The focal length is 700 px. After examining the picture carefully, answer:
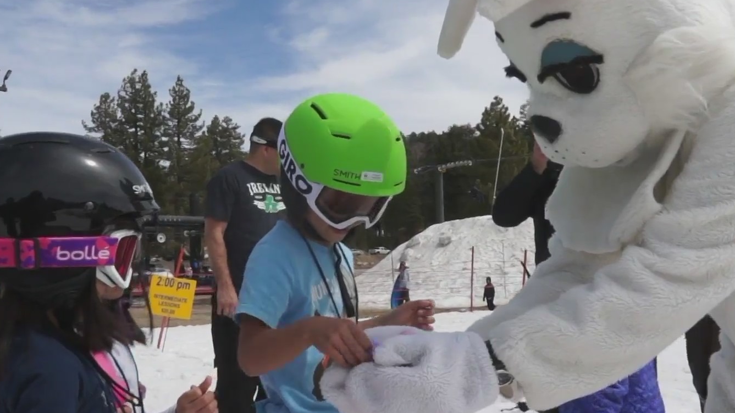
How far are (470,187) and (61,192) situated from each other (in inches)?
1744

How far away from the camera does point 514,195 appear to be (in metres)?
3.42

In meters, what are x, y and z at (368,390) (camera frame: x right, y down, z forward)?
(0.00, 0.35, 1.34)

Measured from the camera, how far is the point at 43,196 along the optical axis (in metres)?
1.80

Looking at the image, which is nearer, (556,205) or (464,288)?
(556,205)

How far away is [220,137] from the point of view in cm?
5431

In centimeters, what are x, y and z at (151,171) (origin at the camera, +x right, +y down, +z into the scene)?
(-1356, -218, 4297)

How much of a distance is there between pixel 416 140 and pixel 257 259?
5989cm

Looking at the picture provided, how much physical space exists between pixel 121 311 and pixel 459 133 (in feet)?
167

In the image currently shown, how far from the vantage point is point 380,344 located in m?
1.39

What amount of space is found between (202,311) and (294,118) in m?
16.5

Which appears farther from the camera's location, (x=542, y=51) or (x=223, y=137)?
(x=223, y=137)

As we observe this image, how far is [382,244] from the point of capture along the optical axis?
5856 cm

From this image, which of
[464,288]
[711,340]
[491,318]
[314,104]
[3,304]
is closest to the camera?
[491,318]

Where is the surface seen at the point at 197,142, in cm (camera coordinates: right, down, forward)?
(-1177, -443, 4754)

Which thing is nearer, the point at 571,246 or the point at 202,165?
the point at 571,246

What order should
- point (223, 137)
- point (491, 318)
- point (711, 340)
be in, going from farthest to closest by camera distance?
1. point (223, 137)
2. point (711, 340)
3. point (491, 318)

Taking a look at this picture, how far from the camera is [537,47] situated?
156cm

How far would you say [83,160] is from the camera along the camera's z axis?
75.1 inches

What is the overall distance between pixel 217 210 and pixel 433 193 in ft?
166

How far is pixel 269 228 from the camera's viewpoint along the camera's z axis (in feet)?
13.4

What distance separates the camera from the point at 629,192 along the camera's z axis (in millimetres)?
1592

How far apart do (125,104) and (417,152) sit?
24.4 meters
